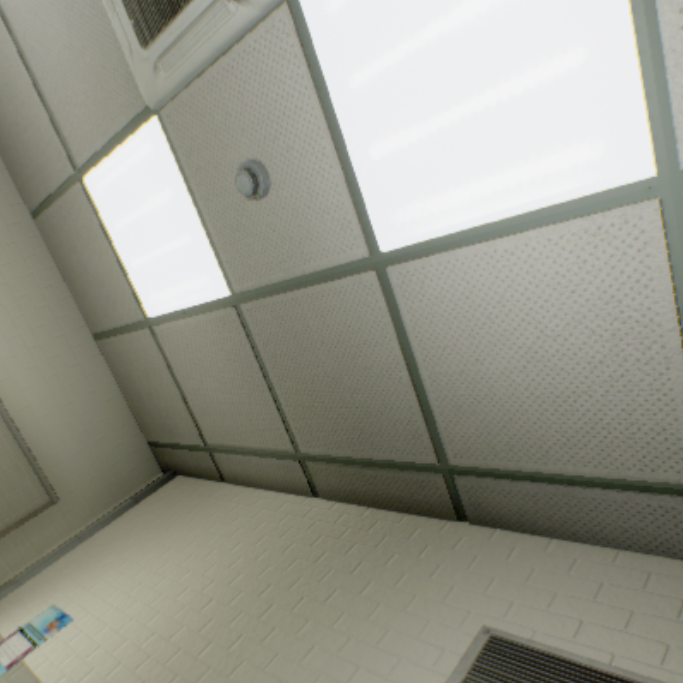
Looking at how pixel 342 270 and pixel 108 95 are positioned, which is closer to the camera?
pixel 342 270

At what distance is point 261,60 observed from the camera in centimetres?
227

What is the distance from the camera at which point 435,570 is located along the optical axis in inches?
92.4

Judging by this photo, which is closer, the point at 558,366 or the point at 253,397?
the point at 558,366

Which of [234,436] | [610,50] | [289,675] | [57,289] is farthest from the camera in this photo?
[57,289]

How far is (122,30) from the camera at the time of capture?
101 inches

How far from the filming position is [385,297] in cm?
237

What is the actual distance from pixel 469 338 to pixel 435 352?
174mm

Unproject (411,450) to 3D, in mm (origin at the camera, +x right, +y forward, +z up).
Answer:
(322, 2627, -535)

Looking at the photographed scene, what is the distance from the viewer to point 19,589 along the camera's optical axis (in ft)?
11.2

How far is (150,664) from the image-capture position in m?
2.30

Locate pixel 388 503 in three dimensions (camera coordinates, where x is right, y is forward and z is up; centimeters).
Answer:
(24, 289, -88)

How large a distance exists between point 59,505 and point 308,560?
241 cm

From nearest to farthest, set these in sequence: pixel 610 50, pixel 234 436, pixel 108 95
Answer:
pixel 610 50 < pixel 108 95 < pixel 234 436

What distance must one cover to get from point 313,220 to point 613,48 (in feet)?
3.92

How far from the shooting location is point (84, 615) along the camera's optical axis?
285cm

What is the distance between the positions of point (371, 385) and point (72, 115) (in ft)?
7.71

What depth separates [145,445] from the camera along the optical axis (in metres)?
4.57

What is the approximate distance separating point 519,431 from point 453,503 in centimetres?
60

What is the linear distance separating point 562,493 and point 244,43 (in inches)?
85.4

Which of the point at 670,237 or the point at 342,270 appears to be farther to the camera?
the point at 342,270

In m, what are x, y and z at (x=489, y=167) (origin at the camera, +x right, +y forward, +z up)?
(0.46, 1.90, 0.54)

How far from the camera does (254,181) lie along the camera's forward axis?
246 cm
